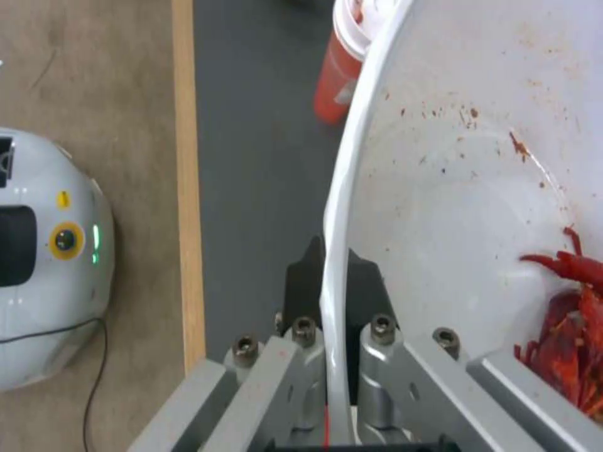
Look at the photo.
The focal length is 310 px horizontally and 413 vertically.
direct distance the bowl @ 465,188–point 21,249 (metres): 1.090
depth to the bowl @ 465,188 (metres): 0.191
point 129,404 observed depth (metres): 1.096
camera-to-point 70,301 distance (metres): 0.880
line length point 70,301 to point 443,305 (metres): 1.040
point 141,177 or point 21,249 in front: point 21,249
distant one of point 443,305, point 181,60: point 181,60
